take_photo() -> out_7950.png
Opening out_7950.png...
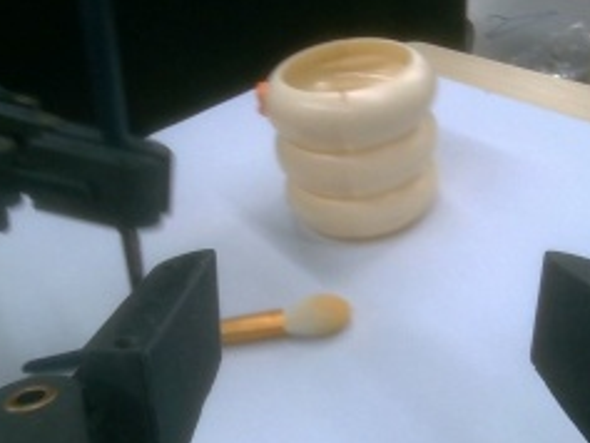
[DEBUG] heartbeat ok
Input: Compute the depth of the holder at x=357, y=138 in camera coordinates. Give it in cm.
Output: about 29.5 centimetres
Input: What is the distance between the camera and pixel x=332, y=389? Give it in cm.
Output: about 26.1 centimetres
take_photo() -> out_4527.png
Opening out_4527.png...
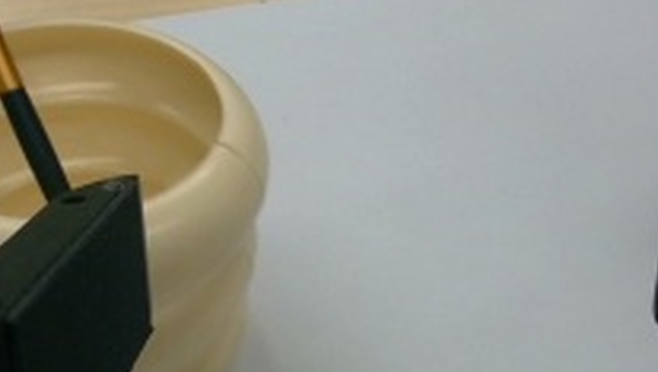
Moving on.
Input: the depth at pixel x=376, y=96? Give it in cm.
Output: about 37.4 centimetres
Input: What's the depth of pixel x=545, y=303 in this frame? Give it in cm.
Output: about 28.9 centimetres
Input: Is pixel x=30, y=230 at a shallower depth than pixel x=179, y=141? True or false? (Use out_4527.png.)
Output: true
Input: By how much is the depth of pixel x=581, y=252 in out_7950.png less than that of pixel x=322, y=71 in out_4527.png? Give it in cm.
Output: 8.0 centimetres
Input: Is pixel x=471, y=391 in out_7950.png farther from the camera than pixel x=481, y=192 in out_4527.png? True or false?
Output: false
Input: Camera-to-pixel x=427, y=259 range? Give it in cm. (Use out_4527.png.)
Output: about 29.6 centimetres
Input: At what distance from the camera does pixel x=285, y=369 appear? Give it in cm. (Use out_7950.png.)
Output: about 27.6 centimetres
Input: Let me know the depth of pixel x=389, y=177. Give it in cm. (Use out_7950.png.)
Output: about 31.4 centimetres
